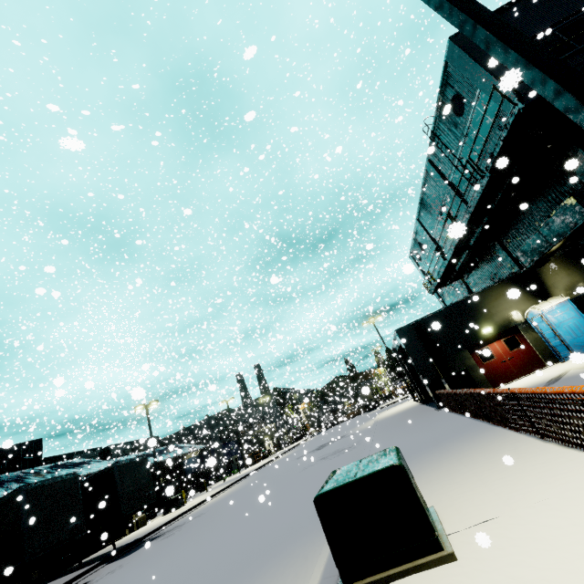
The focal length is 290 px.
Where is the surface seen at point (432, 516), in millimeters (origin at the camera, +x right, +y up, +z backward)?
(2097, -3367, -4371)

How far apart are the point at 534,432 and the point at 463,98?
1641 cm

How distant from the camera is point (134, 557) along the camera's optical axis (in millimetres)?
13922

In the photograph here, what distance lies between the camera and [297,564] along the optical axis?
5707mm

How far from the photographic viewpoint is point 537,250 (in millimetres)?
13375

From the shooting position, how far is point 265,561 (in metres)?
6.57

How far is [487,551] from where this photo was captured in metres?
3.25

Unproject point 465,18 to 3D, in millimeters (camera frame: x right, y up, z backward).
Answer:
(1786, 2808, -3000)

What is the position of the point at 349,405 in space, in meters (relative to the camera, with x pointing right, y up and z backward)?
(14.36, -28.60, -73.50)

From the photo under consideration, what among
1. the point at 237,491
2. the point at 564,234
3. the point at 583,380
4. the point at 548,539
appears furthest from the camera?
the point at 237,491

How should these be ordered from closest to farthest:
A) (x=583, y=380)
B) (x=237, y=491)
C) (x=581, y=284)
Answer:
(x=583, y=380)
(x=581, y=284)
(x=237, y=491)

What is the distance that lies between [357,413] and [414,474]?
235 feet

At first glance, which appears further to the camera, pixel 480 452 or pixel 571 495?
pixel 480 452

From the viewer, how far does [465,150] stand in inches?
677

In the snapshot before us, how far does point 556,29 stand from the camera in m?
12.7

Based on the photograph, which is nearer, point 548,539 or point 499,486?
point 548,539

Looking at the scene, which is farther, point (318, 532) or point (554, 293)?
point (554, 293)

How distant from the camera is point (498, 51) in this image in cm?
283

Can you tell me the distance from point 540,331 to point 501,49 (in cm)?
1737

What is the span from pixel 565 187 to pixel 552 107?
4.20 metres

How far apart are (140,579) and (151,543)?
810 centimetres

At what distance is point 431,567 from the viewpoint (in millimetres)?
3381

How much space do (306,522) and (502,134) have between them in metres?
13.5
